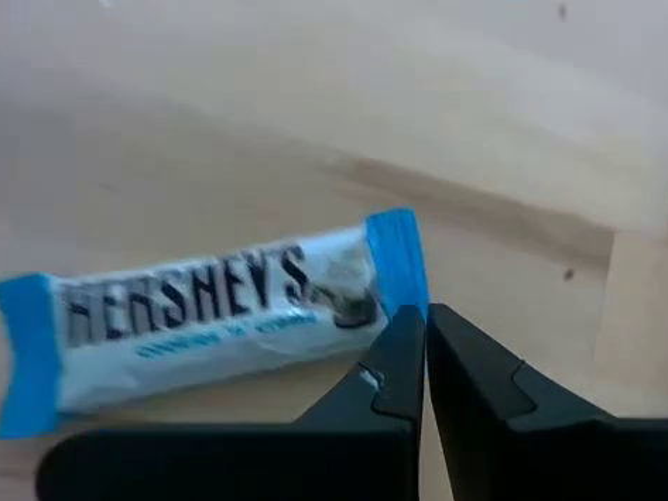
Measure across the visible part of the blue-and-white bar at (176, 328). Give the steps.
Real size ≈ 9.2 cm
Endpoints: (12, 357), (427, 285)
Size in the image = √((427 - 12)² + (357 - 285)²) = 421 px
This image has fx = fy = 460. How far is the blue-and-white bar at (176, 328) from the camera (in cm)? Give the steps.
Distance = focal length · real size / size in the image = 460 · 9.2 / 421 = 10.1 cm
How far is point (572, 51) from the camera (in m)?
0.134
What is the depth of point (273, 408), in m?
0.111
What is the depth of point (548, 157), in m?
0.130
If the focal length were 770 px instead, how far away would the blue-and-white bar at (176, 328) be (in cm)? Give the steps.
Distance = focal length · real size / size in the image = 770 · 9.2 / 421 = 16.8 cm
